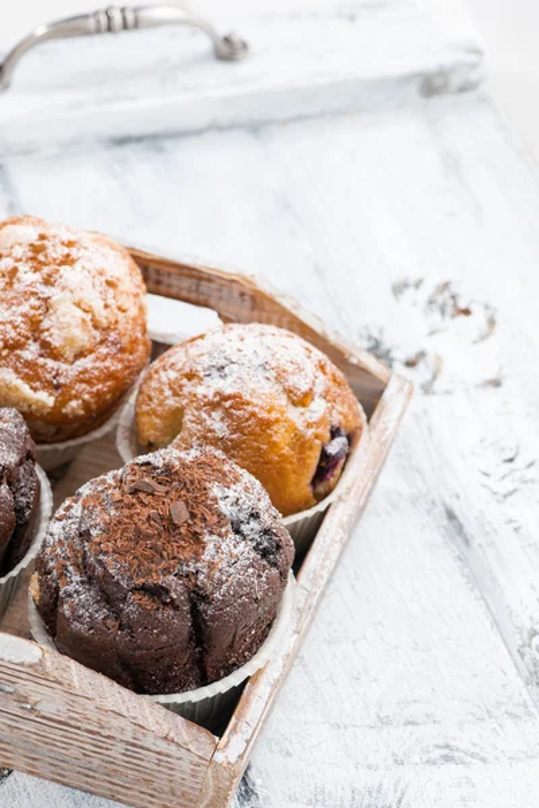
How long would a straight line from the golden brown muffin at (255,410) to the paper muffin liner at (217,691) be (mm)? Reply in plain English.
The Euclidean distance from the golden brown muffin at (255,410) to the paper muffin liner at (217,691) measures 87 millimetres.
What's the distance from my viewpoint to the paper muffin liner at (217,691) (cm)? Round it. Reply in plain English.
The camera sees the paper muffin liner at (217,691) at a depth of 45 centimetres.
